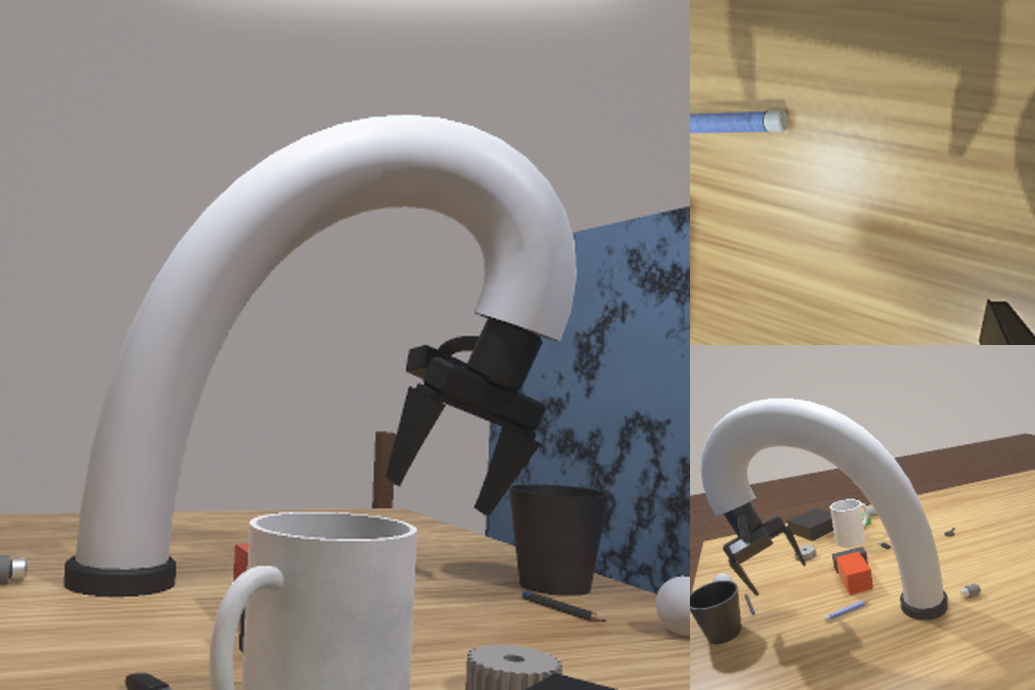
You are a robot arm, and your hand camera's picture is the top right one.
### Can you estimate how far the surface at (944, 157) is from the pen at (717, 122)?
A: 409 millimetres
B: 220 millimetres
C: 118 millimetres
C: 118 millimetres

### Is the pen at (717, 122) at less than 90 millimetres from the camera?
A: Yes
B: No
B: No

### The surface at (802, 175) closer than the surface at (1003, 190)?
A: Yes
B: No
B: No

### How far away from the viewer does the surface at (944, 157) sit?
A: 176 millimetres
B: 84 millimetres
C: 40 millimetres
A: 176 millimetres

